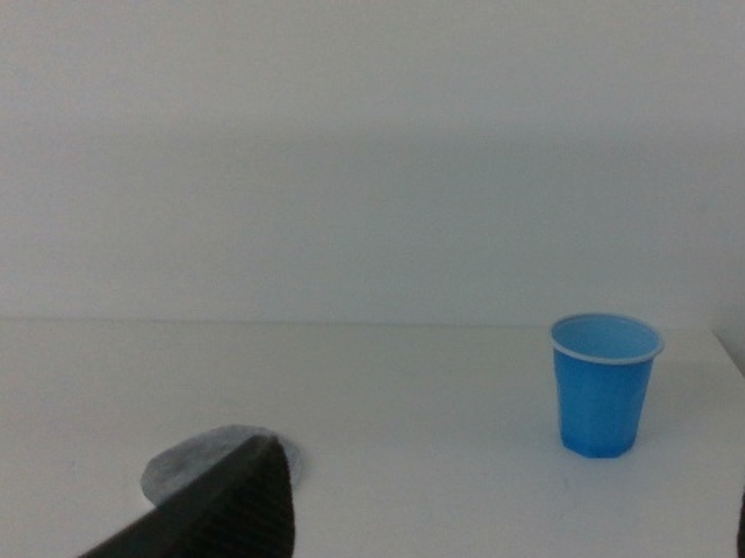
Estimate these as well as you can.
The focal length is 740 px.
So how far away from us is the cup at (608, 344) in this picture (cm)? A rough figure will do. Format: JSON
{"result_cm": 49}

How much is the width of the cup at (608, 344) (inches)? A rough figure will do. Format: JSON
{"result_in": 2}

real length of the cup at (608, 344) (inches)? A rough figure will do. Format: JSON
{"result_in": 4}

